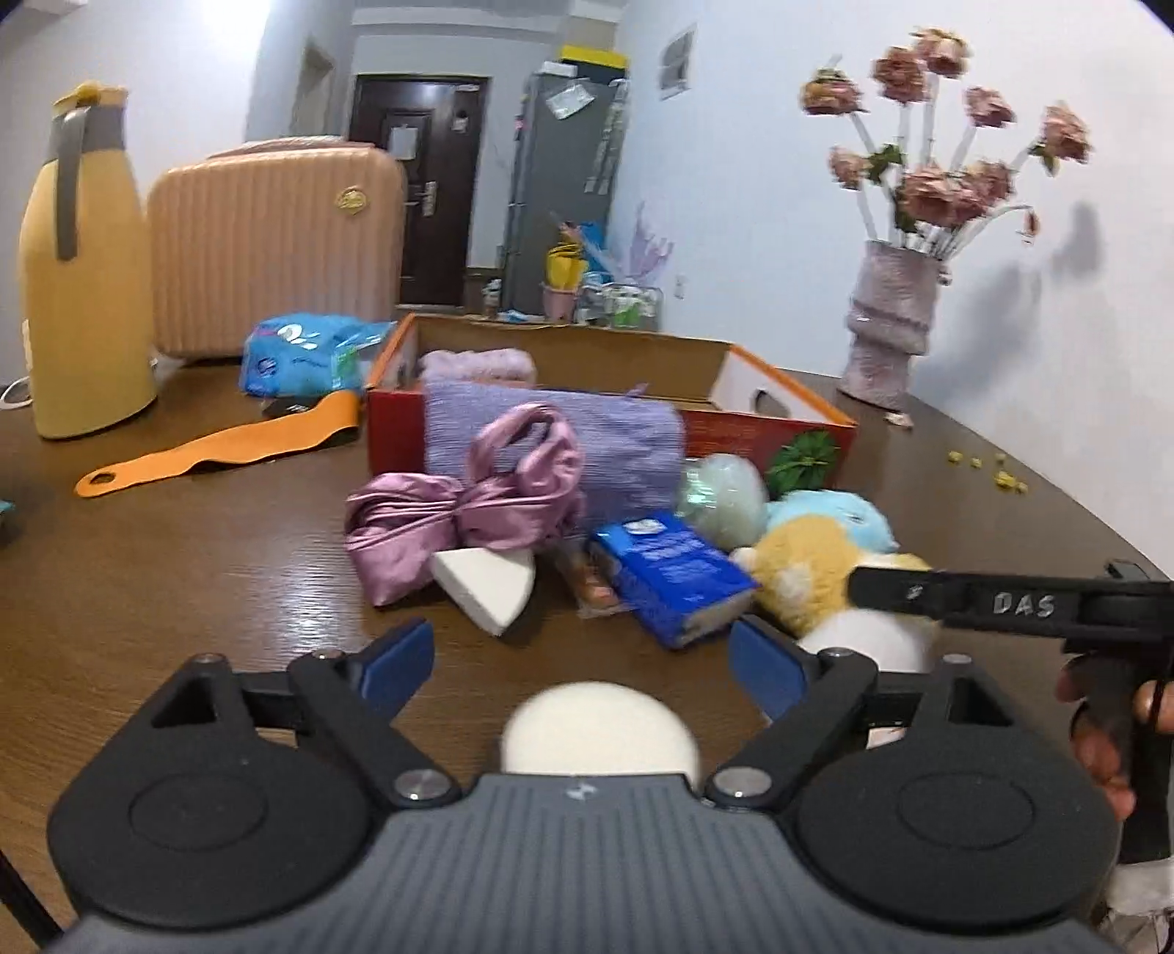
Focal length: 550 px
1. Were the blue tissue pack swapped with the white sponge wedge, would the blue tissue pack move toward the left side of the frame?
yes
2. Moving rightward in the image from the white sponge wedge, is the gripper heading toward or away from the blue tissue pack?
toward
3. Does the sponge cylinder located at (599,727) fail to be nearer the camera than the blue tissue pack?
no
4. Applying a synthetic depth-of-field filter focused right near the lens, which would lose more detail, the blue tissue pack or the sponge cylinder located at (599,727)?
the blue tissue pack
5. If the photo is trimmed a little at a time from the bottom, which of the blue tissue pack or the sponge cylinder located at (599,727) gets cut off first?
the sponge cylinder
